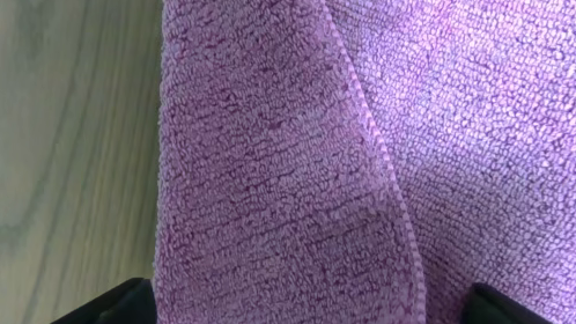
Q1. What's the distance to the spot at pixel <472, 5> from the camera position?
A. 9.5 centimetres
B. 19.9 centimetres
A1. A. 9.5 centimetres

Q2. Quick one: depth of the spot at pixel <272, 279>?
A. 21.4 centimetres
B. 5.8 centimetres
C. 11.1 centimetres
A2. C. 11.1 centimetres

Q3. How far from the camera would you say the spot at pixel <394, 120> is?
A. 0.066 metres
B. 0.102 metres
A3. B. 0.102 metres

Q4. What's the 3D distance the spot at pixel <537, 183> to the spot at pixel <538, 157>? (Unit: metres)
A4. 0.006 metres

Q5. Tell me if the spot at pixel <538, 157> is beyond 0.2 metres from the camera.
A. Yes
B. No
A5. B. No

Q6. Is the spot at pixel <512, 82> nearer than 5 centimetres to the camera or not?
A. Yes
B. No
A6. B. No

